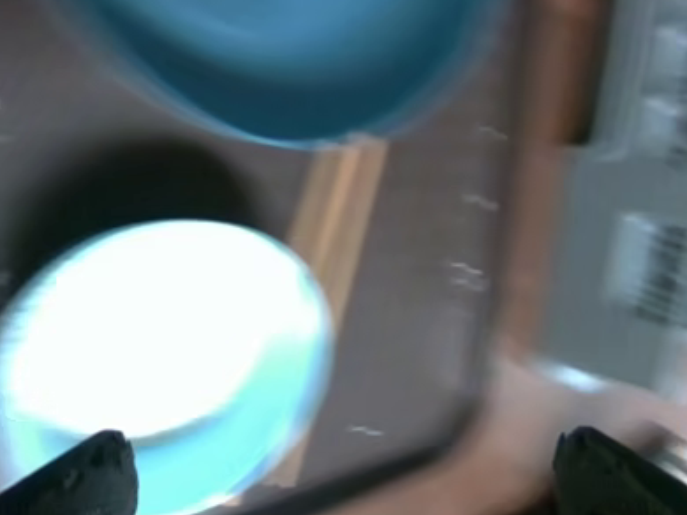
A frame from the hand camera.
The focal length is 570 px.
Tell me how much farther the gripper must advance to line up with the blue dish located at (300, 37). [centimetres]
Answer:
20 cm
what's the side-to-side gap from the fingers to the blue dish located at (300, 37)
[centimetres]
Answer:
Left 2 cm
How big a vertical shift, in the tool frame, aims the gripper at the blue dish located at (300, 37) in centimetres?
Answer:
Up 5 cm
